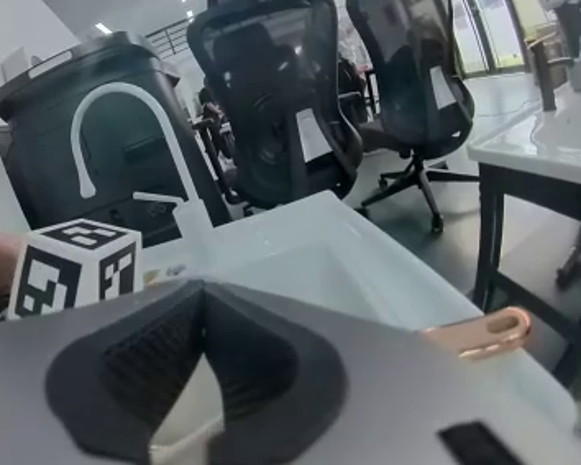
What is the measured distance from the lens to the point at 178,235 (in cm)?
63.5

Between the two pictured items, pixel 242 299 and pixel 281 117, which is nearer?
pixel 242 299

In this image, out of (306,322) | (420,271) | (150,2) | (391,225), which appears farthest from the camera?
(150,2)

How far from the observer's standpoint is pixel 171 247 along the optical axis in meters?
0.47

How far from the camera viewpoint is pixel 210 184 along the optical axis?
68.8 cm

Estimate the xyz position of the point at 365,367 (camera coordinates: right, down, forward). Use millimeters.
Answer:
(20, 34, 64)

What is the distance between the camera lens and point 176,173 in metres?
0.58

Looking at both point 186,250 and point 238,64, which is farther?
point 238,64

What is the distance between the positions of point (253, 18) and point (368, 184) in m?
1.39

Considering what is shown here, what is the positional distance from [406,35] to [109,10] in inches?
230.14

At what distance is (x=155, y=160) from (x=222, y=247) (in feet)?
1.04

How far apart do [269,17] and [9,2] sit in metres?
2.63

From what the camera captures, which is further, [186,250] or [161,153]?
[161,153]

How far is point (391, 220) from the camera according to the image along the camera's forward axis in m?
1.26

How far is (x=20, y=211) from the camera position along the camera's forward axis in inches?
15.57

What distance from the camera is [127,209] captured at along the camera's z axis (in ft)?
1.83

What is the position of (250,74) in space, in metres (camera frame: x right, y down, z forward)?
(-0.098, -0.459, 0.628)

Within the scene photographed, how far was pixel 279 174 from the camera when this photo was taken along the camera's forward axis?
802mm

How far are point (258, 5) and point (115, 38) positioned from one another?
0.41 metres

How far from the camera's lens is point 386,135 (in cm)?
97.0

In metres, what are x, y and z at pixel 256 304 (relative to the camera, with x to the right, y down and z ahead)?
(-0.011, 0.026, 0.091)

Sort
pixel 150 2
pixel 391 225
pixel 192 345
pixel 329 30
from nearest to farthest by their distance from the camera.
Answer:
pixel 192 345
pixel 329 30
pixel 391 225
pixel 150 2

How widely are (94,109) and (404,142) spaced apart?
108.0cm
